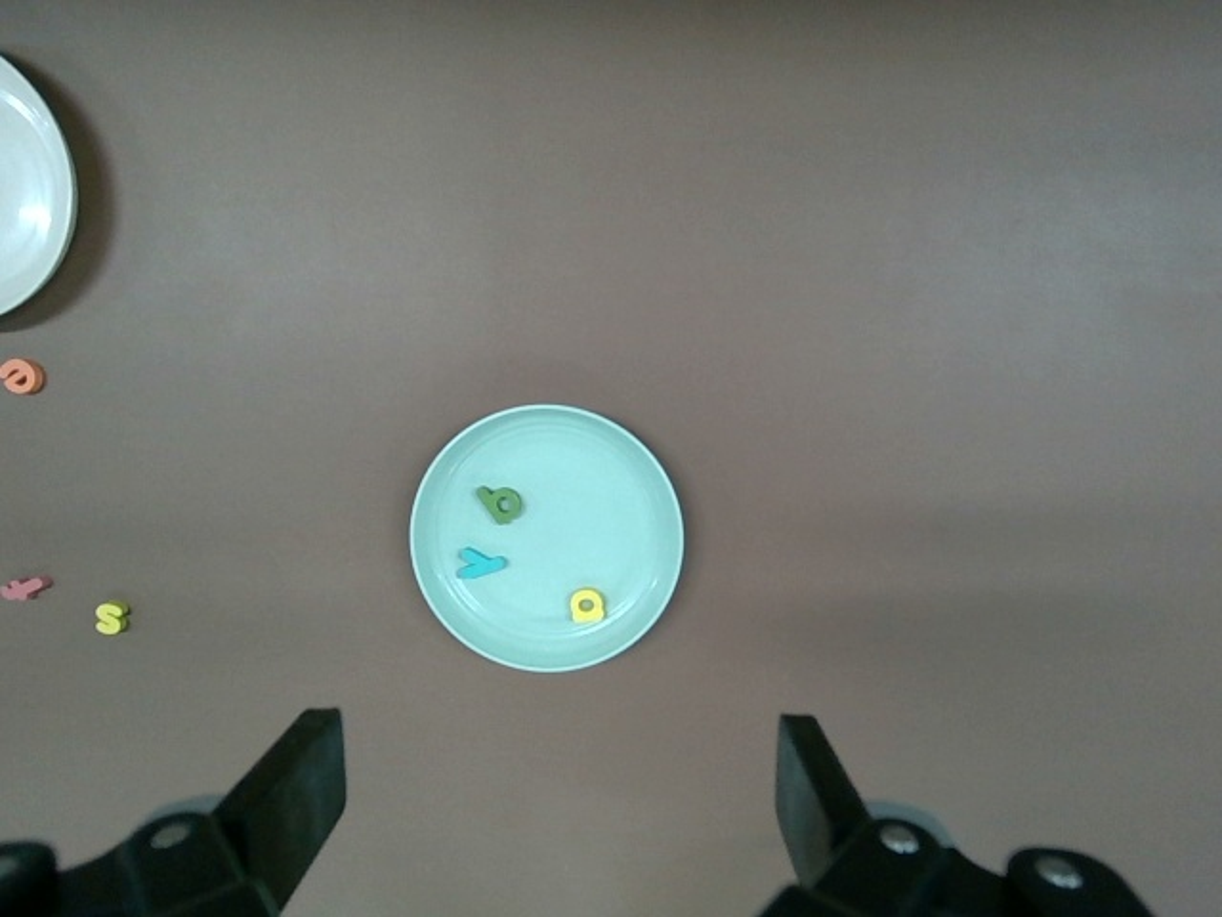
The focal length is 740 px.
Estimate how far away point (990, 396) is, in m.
0.539
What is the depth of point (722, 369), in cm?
54.1
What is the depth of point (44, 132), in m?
0.508
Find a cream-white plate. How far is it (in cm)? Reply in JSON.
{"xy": [35, 163], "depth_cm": 51.7}
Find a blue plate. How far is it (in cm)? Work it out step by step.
Pixel: (545, 505)
Edges: (409, 538), (682, 538)
Span in the image = 682 - 409 = 273 px
Physical span ≈ 19.8 cm
Depth = focal length * physical span / span in the image = 740 * 19.8 / 273 = 53.7 cm
